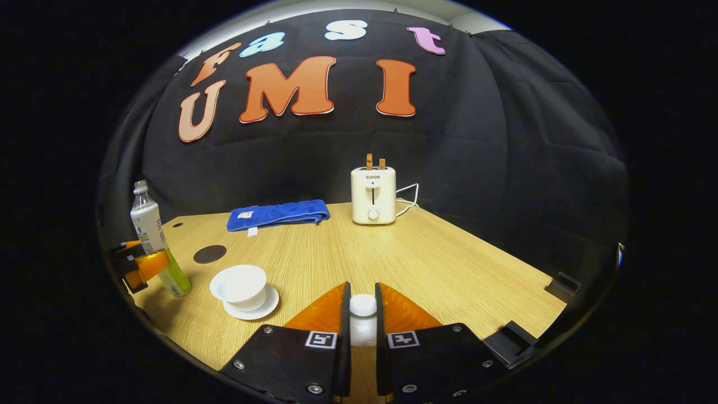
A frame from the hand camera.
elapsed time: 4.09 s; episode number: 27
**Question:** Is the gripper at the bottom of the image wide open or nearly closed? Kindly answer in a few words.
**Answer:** It is nearly closed.

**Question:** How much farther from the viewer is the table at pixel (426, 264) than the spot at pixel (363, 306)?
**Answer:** Roughly 21.0 cm.

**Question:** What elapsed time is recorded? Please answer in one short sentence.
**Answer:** The recorded elapsed time is 4.09 s.

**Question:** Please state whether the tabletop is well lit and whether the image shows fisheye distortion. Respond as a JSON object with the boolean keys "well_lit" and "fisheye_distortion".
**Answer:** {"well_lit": true, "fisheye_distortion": true}

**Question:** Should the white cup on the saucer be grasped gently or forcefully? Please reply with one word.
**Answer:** Gently

